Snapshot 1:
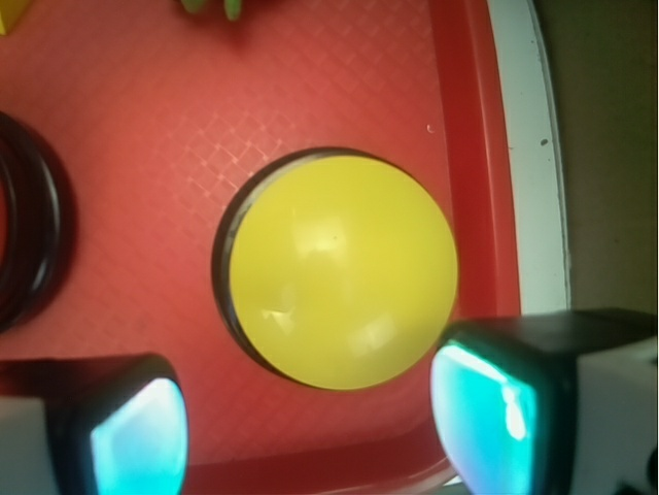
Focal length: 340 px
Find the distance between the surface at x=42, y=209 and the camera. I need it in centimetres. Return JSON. {"value_cm": 11}
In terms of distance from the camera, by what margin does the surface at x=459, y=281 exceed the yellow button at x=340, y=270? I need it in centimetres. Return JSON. {"value_cm": 4}
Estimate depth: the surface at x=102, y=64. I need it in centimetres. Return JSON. {"value_cm": 12}
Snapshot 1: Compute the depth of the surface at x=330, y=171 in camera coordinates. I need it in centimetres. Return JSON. {"value_cm": 10}
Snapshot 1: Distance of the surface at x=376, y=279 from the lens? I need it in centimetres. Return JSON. {"value_cm": 10}
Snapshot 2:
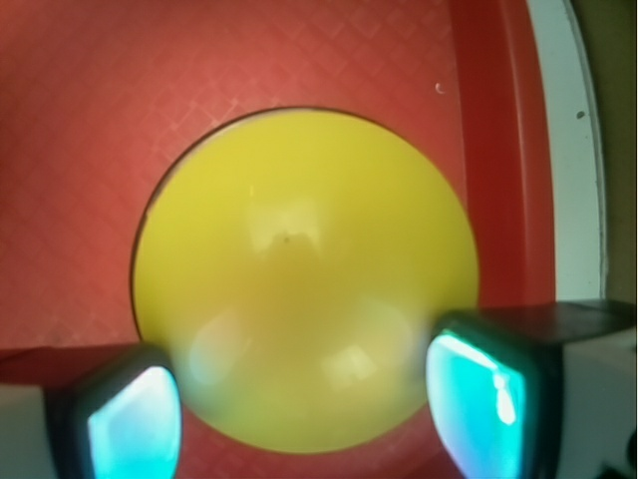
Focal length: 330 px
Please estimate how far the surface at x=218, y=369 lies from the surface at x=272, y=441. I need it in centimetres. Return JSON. {"value_cm": 2}
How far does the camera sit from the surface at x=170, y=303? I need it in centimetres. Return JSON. {"value_cm": 6}
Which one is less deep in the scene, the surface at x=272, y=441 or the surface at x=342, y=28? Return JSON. {"value": "surface at x=272, y=441"}
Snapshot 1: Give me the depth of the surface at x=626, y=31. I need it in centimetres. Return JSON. {"value_cm": 11}
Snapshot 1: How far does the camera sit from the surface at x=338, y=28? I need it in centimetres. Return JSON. {"value_cm": 14}
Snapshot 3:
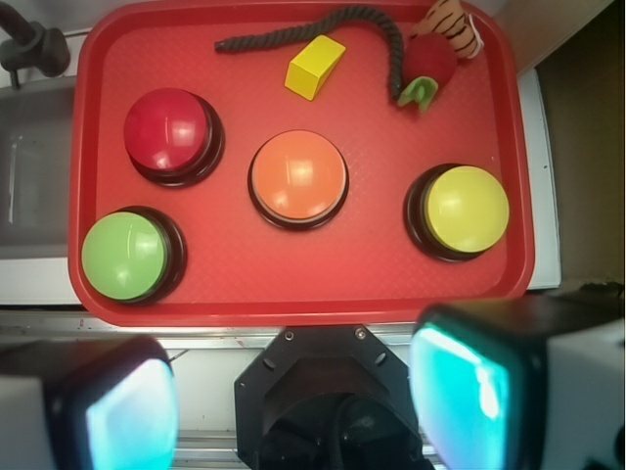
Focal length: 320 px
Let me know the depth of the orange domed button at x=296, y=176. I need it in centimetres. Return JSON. {"value_cm": 26}
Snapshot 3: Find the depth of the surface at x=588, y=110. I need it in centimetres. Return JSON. {"value_cm": 26}
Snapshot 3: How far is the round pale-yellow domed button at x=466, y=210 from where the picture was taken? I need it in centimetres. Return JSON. {"value_cm": 26}
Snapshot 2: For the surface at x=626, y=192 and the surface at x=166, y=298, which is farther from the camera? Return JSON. {"value": "surface at x=626, y=192"}
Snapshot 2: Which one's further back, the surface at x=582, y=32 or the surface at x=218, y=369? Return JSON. {"value": "surface at x=582, y=32"}
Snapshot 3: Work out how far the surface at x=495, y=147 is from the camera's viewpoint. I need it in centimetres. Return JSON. {"value_cm": 30}
